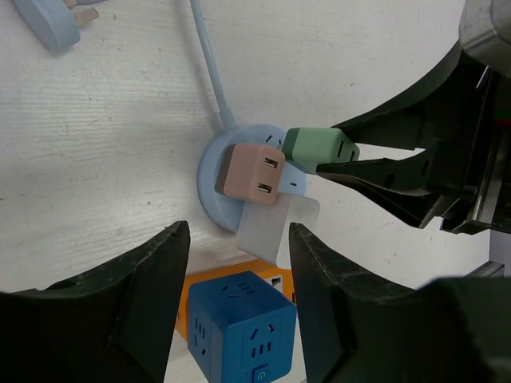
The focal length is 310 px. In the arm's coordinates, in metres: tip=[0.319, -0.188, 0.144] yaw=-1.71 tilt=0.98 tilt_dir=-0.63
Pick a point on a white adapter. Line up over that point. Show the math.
White adapter: pixel (263, 230)
Spot straight below the gripper: (153, 207)
Error right in the picture ≈ 0.062 m
Error up in the picture ≈ -0.016 m
Picture right, in the arm's axes = (cos(yaw), sin(yaw)) = (cos(-1.71), sin(-1.71)) = (-0.139, -0.990)
Picture up, in the arm's axes = (-sin(yaw), cos(yaw)) = (0.990, -0.139)
Move = error right · picture right + error up · picture up = 0.062 · (-0.139, -0.990) + (-0.016) · (0.990, -0.139) = (-0.024, -0.059) m
New position = tip + move = (0.319, -0.188) + (-0.024, -0.059) = (0.295, -0.247) m
Distance to move = √((-0.024)² + (-0.059)²) = 0.064 m
Lined up already (within 0.02 m)? 0.064 ≥ 0.02, so no
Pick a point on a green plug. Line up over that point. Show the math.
Green plug: pixel (309, 148)
Spot straight below the gripper: (153, 207)
Error right in the picture ≈ 0.084 m
Error up in the picture ≈ 0.045 m
Picture right, in the arm's axes = (cos(yaw), sin(yaw)) = (cos(-1.71), sin(-1.71)) = (-0.139, -0.990)
Picture up, in the arm's axes = (-sin(yaw), cos(yaw)) = (0.990, -0.139)
Move = error right · picture right + error up · picture up = 0.084 · (-0.139, -0.990) + 0.045 · (0.990, -0.139) = (0.033, -0.089) m
New position = tip + move = (0.319, -0.188) + (0.033, -0.089) = (0.352, -0.277) m
Distance to move = √(0.033² + (-0.089)²) = 0.095 m
Lined up already (within 0.02 m)? 0.095 ≥ 0.02, so no
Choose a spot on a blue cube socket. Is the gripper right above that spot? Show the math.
Blue cube socket: pixel (242, 321)
Spot straight below the gripper: (153, 207)
Error right in the picture ≈ 0.025 m
Error up in the picture ≈ -0.066 m
Picture right, in the arm's axes = (cos(yaw), sin(yaw)) = (cos(-1.71), sin(-1.71)) = (-0.139, -0.990)
Picture up, in the arm's axes = (-sin(yaw), cos(yaw)) = (0.990, -0.139)
Move = error right · picture right + error up · picture up = 0.025 · (-0.139, -0.990) + (-0.066) · (0.990, -0.139) = (-0.069, -0.016) m
New position = tip + move = (0.319, -0.188) + (-0.069, -0.016) = (0.250, -0.204) m
Distance to move = √((-0.069)² + (-0.016)²) = 0.071 m
Lined up (within 0.02 m)? 0.071 ≥ 0.02, so no
